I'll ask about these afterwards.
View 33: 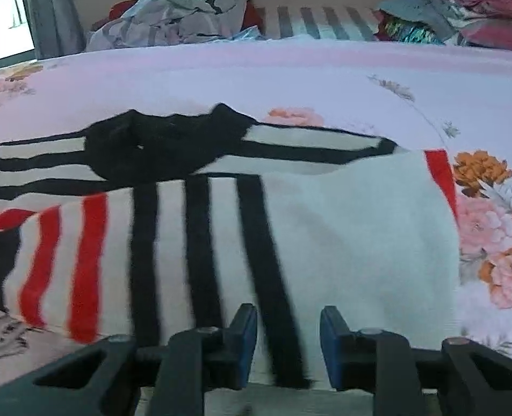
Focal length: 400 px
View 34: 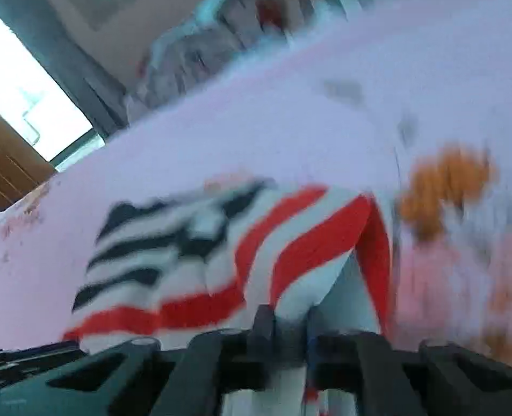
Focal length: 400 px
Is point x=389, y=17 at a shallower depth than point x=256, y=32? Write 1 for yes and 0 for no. 1
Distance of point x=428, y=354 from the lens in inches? 3.0 in
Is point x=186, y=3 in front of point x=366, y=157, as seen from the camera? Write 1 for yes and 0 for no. 0
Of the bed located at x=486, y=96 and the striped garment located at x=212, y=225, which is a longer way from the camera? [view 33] the bed
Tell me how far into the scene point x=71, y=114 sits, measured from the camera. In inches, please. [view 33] 15.9 in
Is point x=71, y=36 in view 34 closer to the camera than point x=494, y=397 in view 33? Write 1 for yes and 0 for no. 0
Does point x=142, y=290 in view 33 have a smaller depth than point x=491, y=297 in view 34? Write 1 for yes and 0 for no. 0
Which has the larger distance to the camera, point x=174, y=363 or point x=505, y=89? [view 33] point x=505, y=89
